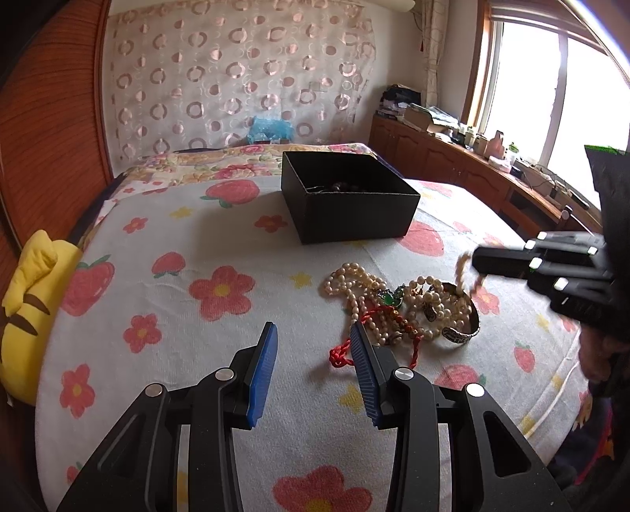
In this image, the depth of the white sheet at x=197, y=276 is roughly 7.6 in.
Between the black open box at x=351, y=197 and the spot at x=280, y=357, the lens is nearest to the spot at x=280, y=357.
Along the depth axis, the wooden cabinet at x=453, y=166 lies beyond the spot at x=427, y=256 by 41.2 in.
The range from the camera to the spot at x=504, y=227 is 14.1 in.
Of the spot at x=270, y=162 and the spot at x=267, y=299, the camera is closer to the spot at x=267, y=299.
When the spot at x=456, y=298 and the spot at x=291, y=131 are compared by distance to the camera, the closer is the spot at x=456, y=298.
The segment joining the black open box at x=351, y=197 and the white sheet at x=197, y=276 has a length of 6.0 in.
Measured in 3D, the distance from the wooden cabinet at x=453, y=166 to the spot at x=280, y=357 is 64.8 in.
